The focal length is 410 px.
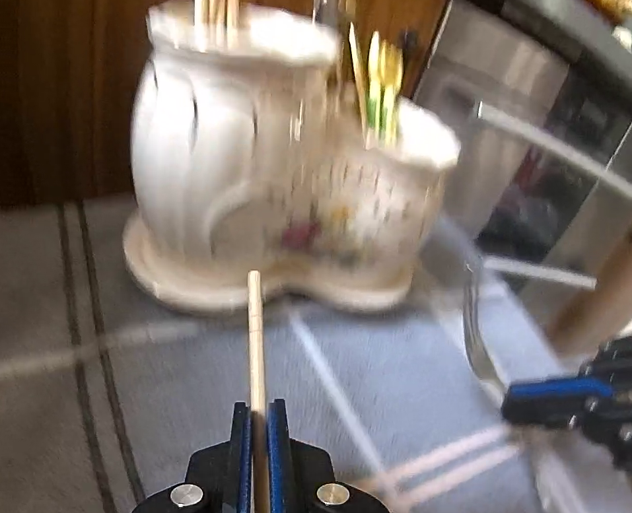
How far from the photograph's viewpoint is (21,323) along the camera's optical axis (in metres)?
0.18

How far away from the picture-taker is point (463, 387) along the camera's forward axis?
9.80 inches

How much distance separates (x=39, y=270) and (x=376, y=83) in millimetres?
238

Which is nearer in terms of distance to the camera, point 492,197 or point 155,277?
point 155,277

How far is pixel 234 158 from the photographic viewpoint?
15.9 cm

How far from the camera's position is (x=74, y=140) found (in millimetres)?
377

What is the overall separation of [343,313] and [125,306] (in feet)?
0.45

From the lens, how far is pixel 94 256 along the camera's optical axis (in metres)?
0.23

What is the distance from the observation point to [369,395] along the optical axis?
0.22 meters

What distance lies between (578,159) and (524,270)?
0.22 m

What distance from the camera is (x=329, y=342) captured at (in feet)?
0.80

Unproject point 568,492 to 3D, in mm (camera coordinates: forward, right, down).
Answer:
(206, 183, 150)

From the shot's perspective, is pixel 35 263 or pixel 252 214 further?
pixel 35 263

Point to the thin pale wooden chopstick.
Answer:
[257, 342]

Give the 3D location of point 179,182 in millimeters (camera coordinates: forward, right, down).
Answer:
(164, -57, -32)

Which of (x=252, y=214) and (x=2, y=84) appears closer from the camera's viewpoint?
(x=252, y=214)

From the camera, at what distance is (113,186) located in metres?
0.43

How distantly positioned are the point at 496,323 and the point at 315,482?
275mm
